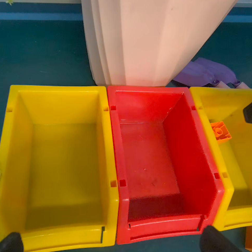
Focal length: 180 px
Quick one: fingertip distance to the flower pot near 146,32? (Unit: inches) 7.2 inches
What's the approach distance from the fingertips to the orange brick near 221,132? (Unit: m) 0.200 meters
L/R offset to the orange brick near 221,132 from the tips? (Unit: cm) right by 19.1 centimeters
